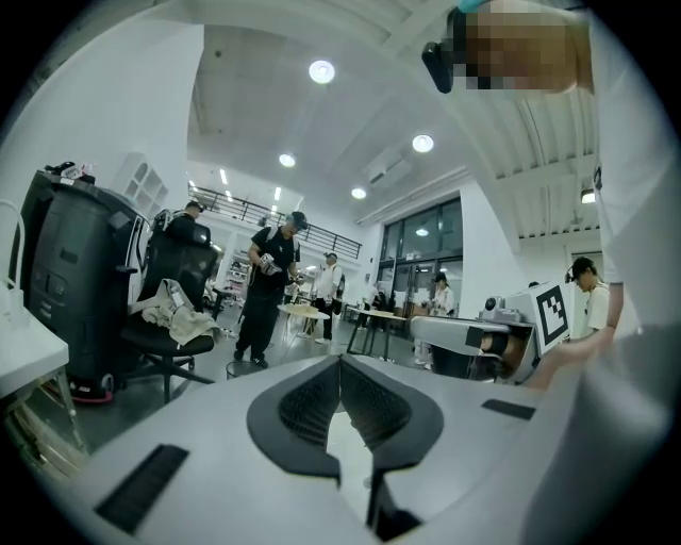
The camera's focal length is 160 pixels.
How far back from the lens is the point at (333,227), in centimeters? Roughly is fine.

I'd estimate 684 centimeters.

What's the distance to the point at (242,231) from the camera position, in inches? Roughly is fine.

Somewhere near 196 inches.

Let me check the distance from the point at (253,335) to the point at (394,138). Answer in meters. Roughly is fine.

Around 5.81 meters, point to point.

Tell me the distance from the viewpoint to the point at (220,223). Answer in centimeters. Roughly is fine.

Roughly 462 centimeters.

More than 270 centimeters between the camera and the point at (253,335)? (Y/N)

N.

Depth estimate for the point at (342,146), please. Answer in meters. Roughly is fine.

The camera is 4.55 meters from the point at (342,146).

